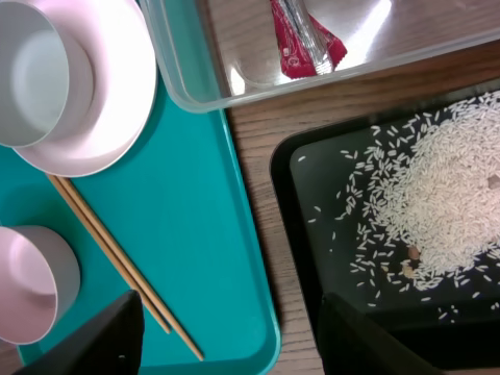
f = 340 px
L/R of the foil wrapper located at (305, 43) w.r.t. gripper: right
the foil wrapper located at (305, 43) forward offset from the jaw tips along the gripper's pointing direction: 18.5 centimetres
Image up/down needed from the tool axis for the foil wrapper located at (305, 43): up
